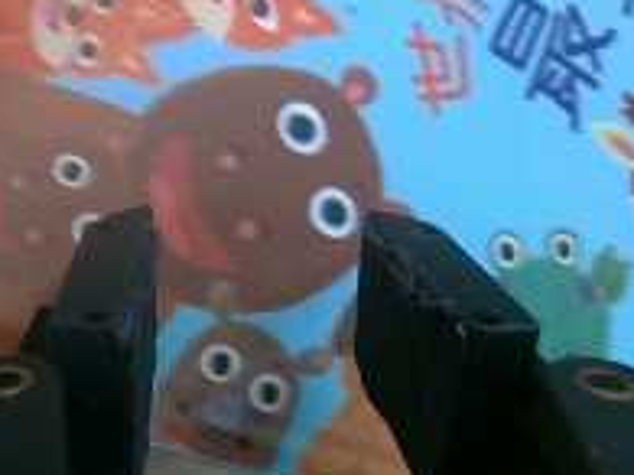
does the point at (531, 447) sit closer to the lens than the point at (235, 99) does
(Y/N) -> Y.
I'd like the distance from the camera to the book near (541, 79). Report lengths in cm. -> 15.7
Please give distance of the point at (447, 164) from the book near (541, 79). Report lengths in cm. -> 3.3
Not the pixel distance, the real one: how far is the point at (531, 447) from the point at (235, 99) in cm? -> 7.3
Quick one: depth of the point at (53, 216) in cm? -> 10.3
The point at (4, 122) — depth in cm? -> 10.2
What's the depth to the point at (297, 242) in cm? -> 12.2
